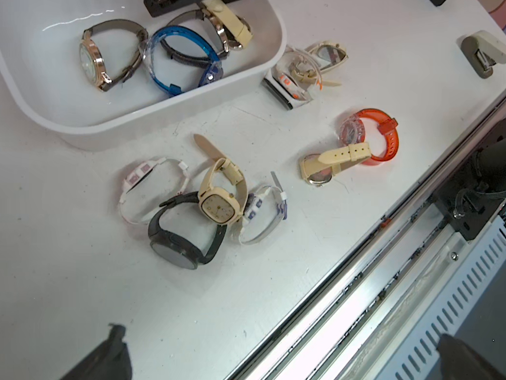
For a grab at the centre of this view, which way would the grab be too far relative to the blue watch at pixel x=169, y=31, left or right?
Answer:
right
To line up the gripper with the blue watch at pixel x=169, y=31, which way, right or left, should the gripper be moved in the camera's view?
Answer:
left
